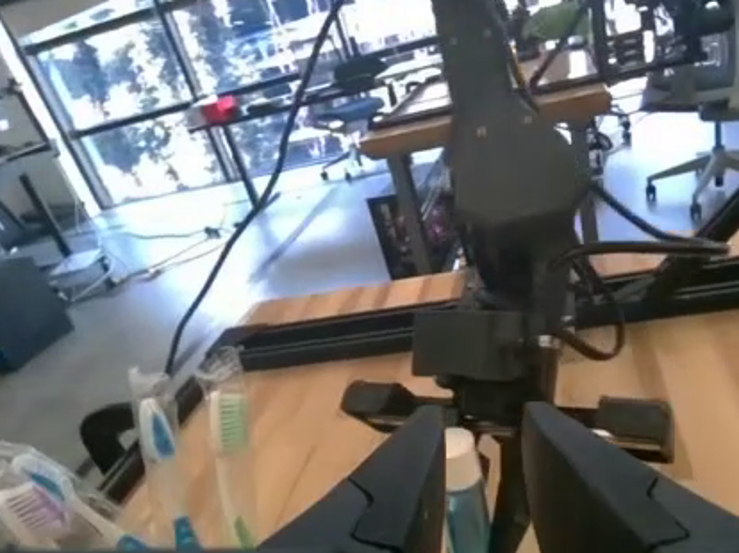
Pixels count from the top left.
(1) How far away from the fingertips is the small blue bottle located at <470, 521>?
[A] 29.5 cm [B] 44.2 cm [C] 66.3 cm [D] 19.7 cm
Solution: D
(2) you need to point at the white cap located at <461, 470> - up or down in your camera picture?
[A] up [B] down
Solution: B
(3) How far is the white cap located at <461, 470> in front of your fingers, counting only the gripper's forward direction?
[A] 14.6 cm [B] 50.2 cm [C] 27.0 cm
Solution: A
